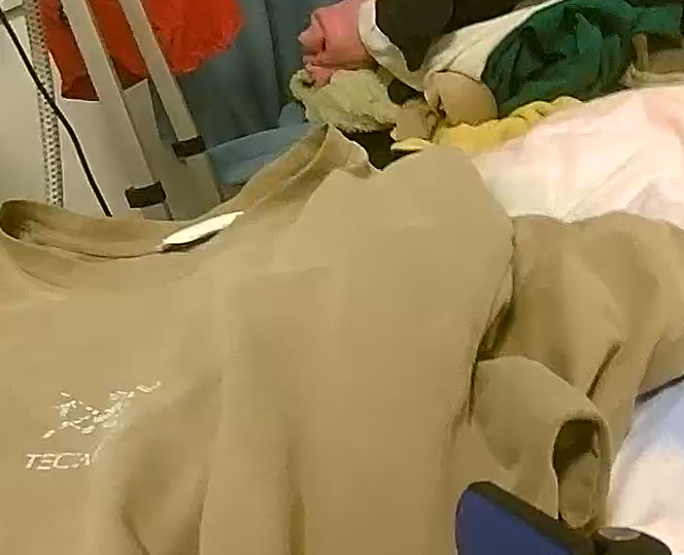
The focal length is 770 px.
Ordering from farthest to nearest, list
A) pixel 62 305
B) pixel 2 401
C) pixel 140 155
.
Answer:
pixel 140 155
pixel 62 305
pixel 2 401

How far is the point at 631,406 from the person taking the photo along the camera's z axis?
0.810 ft

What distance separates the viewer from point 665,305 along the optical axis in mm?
259

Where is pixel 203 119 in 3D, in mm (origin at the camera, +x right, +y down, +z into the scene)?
(-245, -287, 1357)

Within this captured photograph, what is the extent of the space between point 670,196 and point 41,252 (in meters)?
0.358

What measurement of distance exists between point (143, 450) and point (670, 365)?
195 millimetres

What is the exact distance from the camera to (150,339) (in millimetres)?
355

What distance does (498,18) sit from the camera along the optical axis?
1.009 metres

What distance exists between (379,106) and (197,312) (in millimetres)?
858

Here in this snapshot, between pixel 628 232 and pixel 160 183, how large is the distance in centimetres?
78.9

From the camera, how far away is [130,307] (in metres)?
0.387

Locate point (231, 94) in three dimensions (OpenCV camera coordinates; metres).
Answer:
(-0.197, -0.338, 1.377)

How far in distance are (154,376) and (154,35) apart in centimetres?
86.4

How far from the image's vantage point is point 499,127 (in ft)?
3.247

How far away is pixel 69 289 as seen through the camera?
1.379 ft

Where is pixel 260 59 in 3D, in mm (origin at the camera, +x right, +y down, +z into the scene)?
(-142, -402, 1371)

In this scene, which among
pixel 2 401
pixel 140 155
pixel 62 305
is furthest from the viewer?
pixel 140 155

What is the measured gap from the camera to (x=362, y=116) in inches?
45.32

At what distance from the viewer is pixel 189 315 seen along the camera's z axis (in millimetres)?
360

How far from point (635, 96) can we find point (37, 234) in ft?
1.279

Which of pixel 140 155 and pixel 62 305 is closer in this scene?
pixel 62 305

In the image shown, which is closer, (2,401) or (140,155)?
(2,401)
